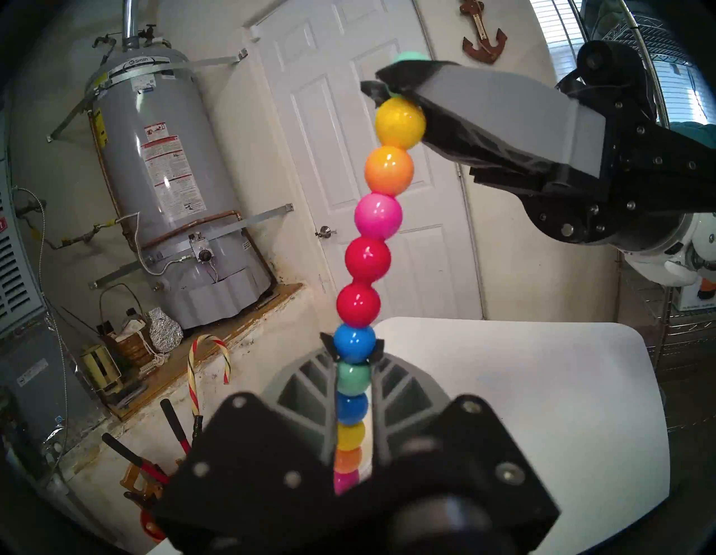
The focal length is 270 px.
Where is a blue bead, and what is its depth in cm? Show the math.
Location: (354, 343)
Opposite edges: (333, 342), (374, 346)
Size in pixels = √((374 - 333)² + (346 - 342)²) = 41 px
Real size ≈ 1.8 cm
Distance = focal length · real size / size in pixels = 270 · 1.8 / 41 = 11.9 cm
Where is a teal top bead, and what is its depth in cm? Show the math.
Location: (354, 376)
Opposite edges: (353, 396), (354, 364)
Size in pixels = √((354 - 353)² + (396 - 364)²) = 32 px
Real size ≈ 1.5 cm
Distance = focal length · real size / size in pixels = 270 · 1.5 / 32 = 12.7 cm
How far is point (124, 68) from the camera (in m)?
0.953
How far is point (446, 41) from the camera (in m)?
0.886
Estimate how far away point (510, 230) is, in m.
1.089
